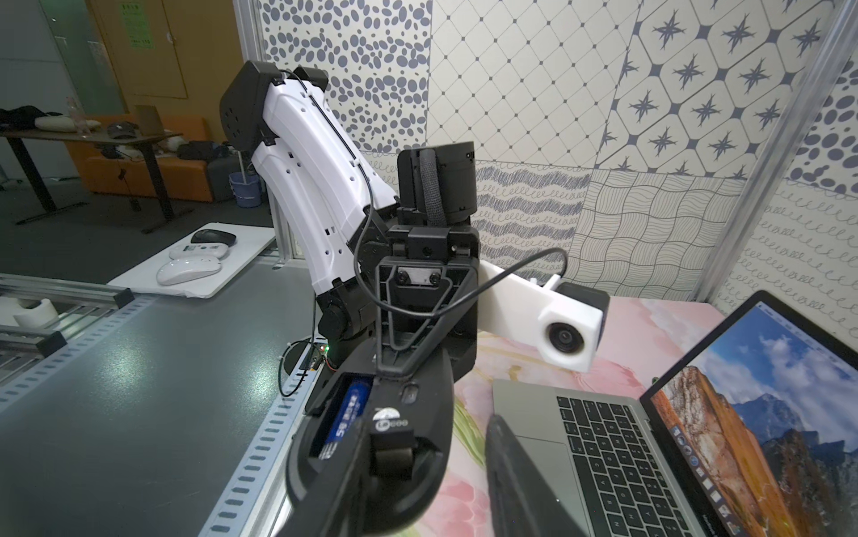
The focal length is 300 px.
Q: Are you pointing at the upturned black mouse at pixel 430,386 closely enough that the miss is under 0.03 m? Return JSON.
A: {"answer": true}
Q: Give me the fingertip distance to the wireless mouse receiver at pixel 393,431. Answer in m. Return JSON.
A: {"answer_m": 0.014}
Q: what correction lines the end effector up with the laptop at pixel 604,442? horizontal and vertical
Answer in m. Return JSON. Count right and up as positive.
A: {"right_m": 0.232, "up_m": -0.281}
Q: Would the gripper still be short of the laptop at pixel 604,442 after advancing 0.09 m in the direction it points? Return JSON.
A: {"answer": true}
